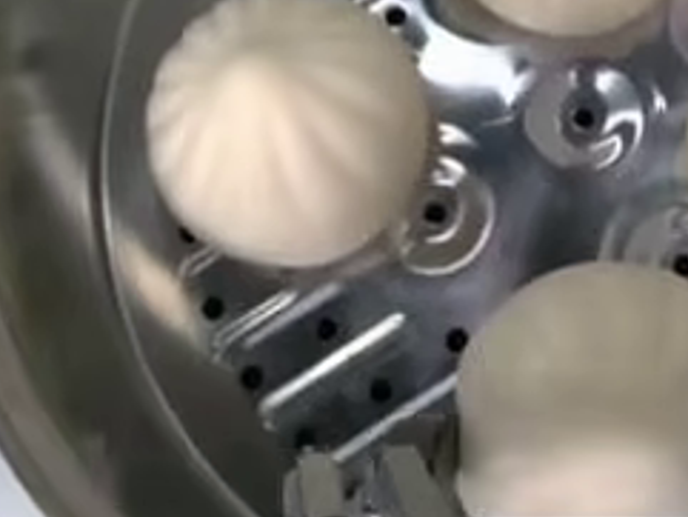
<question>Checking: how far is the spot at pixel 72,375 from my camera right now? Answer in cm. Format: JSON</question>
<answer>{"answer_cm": 24.3}</answer>
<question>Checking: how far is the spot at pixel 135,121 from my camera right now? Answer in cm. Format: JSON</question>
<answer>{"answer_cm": 29.1}</answer>
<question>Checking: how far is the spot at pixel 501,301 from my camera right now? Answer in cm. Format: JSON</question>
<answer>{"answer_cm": 26.3}</answer>
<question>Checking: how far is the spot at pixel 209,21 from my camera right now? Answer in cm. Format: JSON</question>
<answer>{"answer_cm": 25.5}</answer>
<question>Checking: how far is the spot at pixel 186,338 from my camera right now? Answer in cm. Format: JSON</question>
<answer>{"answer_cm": 27.9}</answer>
